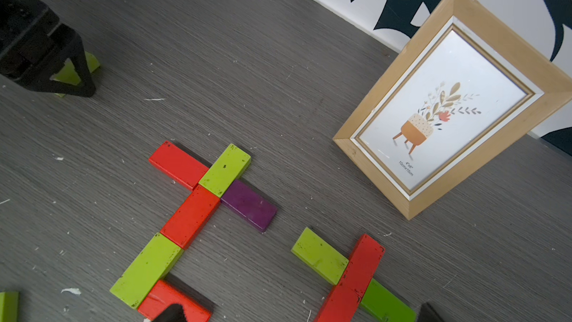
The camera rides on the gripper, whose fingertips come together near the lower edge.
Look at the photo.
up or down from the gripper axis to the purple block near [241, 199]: Down.
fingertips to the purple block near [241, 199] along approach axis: 7 in.
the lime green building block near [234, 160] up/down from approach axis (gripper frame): Down: 1 in.
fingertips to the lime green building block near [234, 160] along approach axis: 8 in.
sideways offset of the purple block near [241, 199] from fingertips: Left: 3 in.
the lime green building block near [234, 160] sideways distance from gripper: Left: 3 in.
